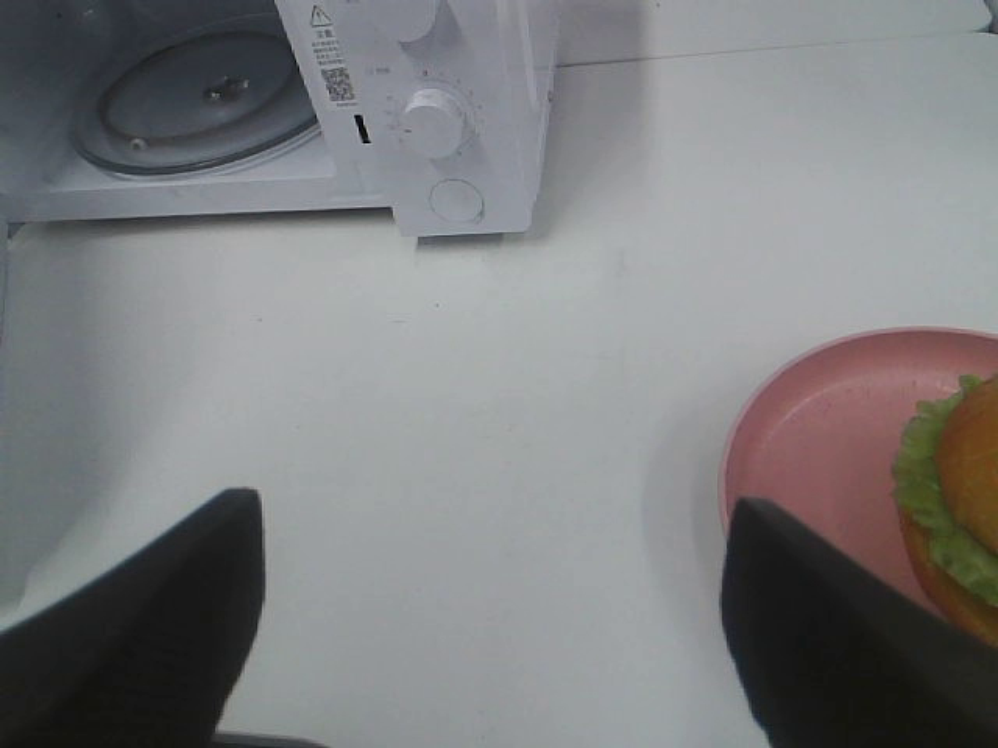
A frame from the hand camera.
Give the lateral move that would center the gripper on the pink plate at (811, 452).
15.6 cm right
